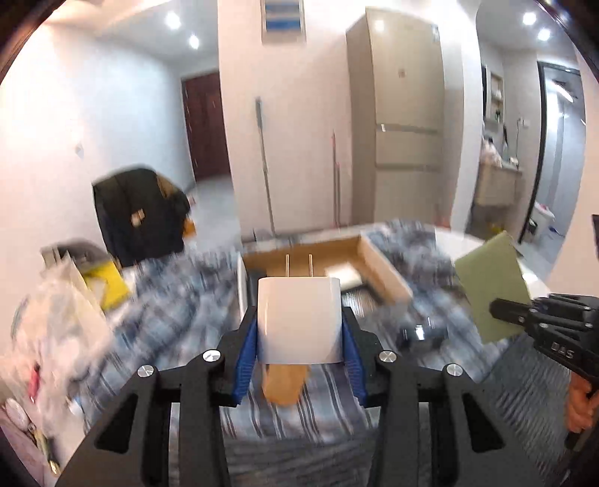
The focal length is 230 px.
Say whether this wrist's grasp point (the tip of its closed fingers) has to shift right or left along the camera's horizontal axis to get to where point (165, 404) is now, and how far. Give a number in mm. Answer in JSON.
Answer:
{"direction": "left", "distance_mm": 48}

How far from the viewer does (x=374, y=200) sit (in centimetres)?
140.6

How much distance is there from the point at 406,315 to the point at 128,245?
156.7 centimetres

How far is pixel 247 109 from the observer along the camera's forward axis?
1408 mm

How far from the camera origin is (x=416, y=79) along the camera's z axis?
0.950 m

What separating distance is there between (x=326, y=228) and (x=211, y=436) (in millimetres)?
1967

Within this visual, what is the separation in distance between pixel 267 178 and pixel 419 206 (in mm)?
1142

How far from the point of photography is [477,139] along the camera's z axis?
1.229 m

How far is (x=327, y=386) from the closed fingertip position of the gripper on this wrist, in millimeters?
171

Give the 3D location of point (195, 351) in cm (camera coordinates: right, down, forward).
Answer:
(-14.8, 14.0, 28.3)

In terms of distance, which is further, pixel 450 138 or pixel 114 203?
pixel 450 138

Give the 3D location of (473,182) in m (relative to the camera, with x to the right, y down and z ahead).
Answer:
(1.439, -0.579, 1.437)

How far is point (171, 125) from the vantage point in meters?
2.904

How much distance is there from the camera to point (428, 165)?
4.174ft

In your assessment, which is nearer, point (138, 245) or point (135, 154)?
point (138, 245)

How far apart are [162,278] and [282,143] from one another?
146.3cm

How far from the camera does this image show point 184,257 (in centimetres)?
46.0

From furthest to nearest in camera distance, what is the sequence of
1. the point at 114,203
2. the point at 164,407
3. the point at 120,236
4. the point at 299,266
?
1. the point at 120,236
2. the point at 114,203
3. the point at 299,266
4. the point at 164,407

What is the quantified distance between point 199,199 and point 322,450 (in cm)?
359.6

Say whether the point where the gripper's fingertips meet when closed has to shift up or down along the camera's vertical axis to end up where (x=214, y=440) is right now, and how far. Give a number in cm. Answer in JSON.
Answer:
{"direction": "down", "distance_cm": 1.7}

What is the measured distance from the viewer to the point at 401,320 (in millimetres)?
317

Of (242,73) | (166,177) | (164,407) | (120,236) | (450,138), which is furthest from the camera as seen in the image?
(166,177)

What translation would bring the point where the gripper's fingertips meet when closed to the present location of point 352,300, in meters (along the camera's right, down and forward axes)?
(0.084, 0.039, 0.217)

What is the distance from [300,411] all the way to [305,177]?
1.701 metres

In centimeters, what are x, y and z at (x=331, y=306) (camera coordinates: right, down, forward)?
(1.5, 2.6, 10.9)

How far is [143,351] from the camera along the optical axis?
247mm

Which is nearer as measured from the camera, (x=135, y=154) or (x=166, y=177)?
(x=135, y=154)
